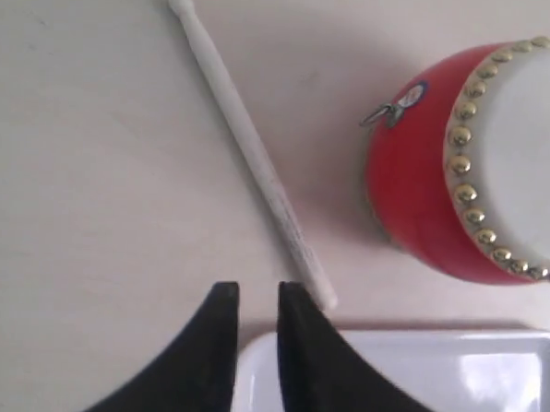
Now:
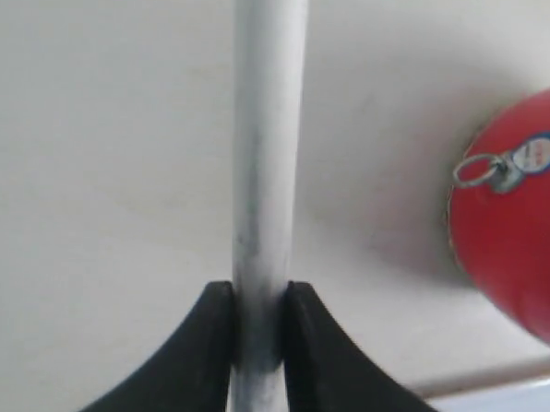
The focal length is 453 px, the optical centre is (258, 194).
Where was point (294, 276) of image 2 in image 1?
[242, 205]
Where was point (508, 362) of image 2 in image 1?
[421, 318]
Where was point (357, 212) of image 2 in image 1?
[296, 162]
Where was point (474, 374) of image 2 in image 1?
[391, 323]
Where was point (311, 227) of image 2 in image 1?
[258, 167]
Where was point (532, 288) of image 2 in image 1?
[410, 194]
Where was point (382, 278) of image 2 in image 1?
[313, 221]
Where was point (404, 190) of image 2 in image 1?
[334, 152]
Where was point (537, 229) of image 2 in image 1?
[410, 142]
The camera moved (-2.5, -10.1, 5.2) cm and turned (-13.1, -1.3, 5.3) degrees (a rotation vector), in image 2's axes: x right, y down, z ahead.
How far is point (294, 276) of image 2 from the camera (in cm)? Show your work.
Match in image 1: (242, 205)
Lens distortion: small
With the camera's turn undone = (242, 205) rotated by (13.1, 1.3, -5.3) degrees = (248, 101)
Shift in y = 101 - 276 = -175 px
Pixels from centre = 101 - 194 = -93 px
Depth = (focal length * move down - pixels from centre * move ahead) / shift = (453 * (-10.1) - (-93) * 5.2) / (-175) = (-4575.3 - (-483.6)) / (-175) = -4091.7 / (-175) = 23.4 cm
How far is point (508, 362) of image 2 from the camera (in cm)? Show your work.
Match in image 1: (421, 318)
Lens distortion: small
With the camera's turn undone = (421, 318) rotated by (13.1, 1.3, -5.3) degrees = (433, 197)
Shift in y = 197 - 362 = -165 px
Pixels from centre = 197 - 194 = 3 px
Depth = (focal length * move down - pixels from centre * move ahead) / shift = (453 * (-10.1) - 3 * 5.2) / (-165) = (-4575.3 - 15.6) / (-165) = -4590.9 / (-165) = 27.8 cm
